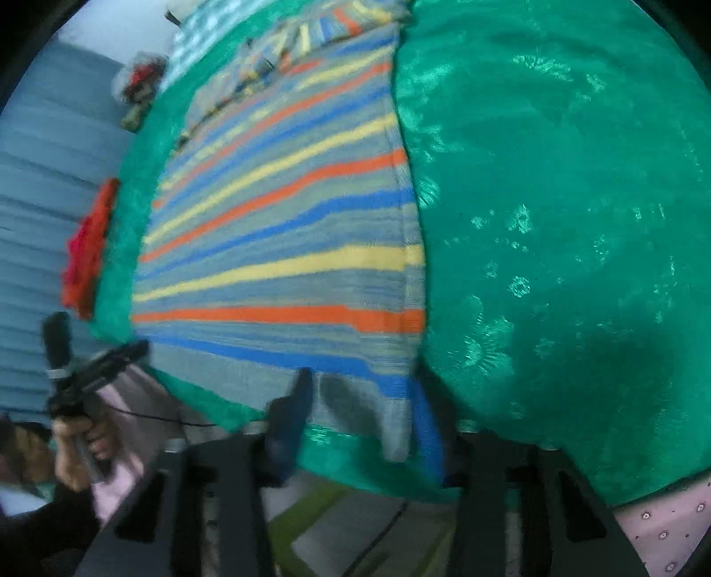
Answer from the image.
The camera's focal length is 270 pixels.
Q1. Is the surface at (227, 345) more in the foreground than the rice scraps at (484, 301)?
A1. No rice scraps visible.

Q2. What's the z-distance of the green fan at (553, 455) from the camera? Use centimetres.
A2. Green fan not found.

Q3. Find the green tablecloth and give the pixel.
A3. (555, 221)

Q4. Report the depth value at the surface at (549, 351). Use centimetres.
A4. 7.6

